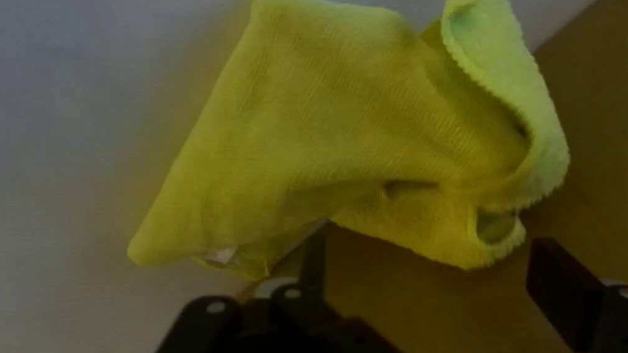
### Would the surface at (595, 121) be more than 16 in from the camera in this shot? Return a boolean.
False

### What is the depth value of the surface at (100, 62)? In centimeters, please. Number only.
22

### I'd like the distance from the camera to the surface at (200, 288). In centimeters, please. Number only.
35

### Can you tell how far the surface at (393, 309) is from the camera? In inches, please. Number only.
10

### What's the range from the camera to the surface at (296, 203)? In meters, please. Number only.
0.24

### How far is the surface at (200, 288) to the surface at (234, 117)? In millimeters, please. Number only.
174

